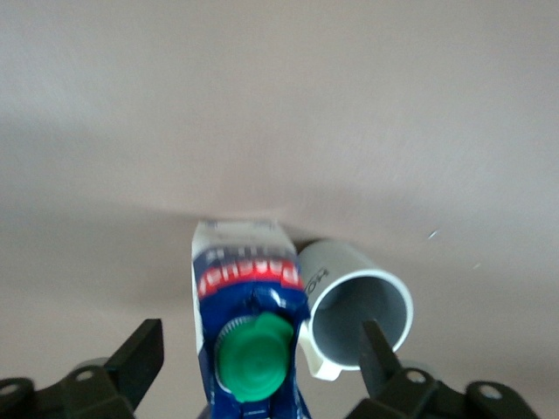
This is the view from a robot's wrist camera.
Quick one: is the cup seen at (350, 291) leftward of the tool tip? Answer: no
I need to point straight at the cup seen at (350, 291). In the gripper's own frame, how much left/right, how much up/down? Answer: The gripper should go 7.8 centimeters to the right and 3.1 centimeters down.
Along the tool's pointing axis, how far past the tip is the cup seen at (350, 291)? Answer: Roughly 17.1 centimeters ahead of the tips.
